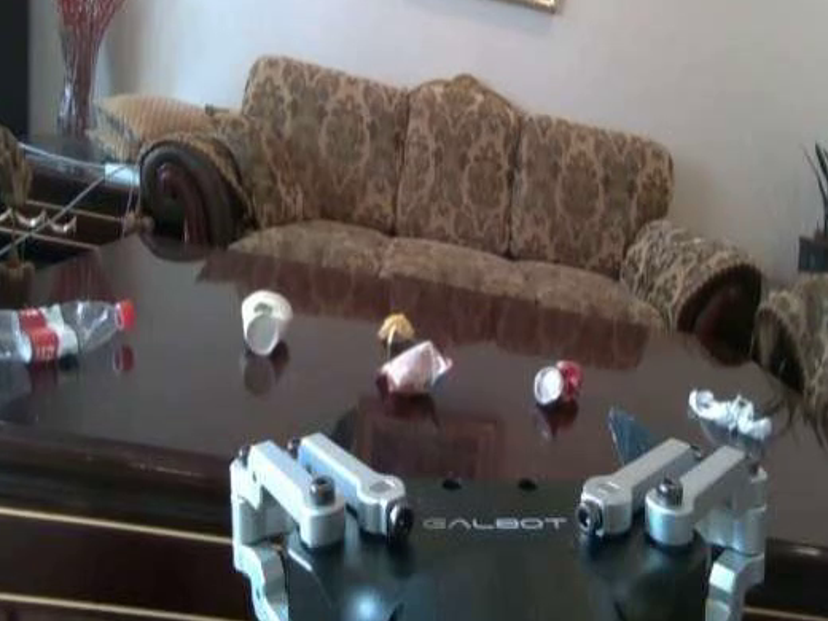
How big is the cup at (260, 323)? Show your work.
Physical size: about 7.6 cm
Opposite edges: (242, 323), (289, 323)
Size in pixels = 289 - 242 = 47 px
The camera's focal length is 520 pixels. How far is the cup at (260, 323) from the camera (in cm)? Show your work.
Distance from the camera = focal length * physical size / size in pixels = 520 * 7.6 / 47 = 84.1 cm
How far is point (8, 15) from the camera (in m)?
2.461
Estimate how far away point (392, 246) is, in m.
2.178
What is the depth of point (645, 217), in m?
2.484
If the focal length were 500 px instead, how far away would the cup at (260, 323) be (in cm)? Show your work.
Distance from the camera = focal length * physical size / size in pixels = 500 * 7.6 / 47 = 80.9 cm
